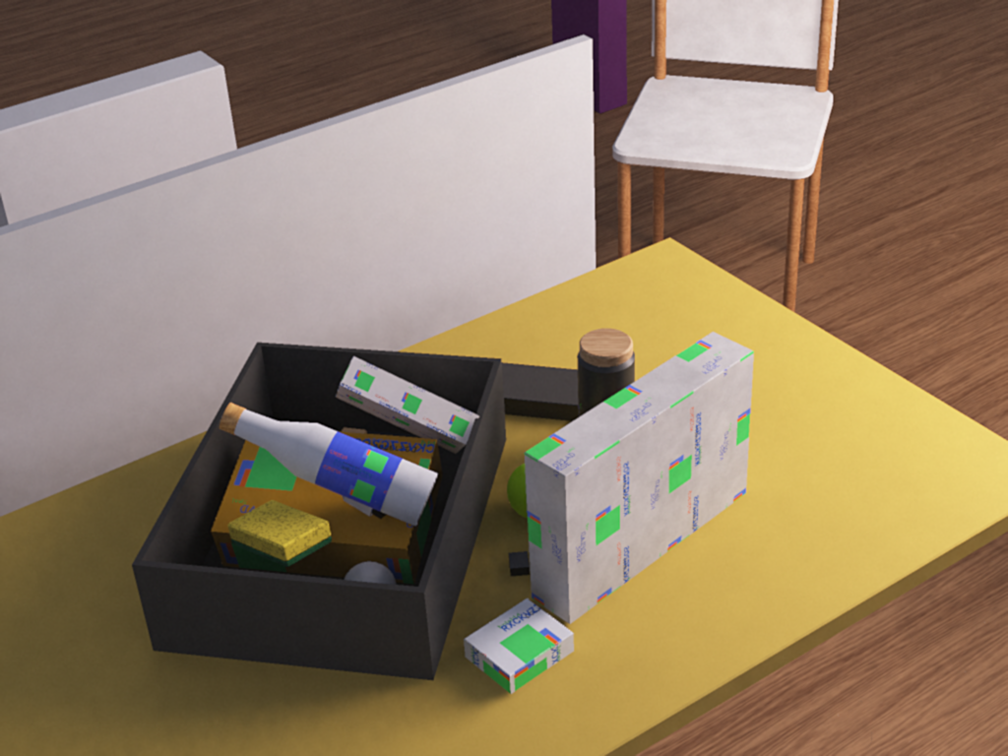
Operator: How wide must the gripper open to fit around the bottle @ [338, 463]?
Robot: Just about 0.2ft.
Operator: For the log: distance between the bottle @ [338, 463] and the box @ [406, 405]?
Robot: I'd say 0.4ft.
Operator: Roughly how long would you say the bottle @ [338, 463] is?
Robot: Roughly 0.8ft.
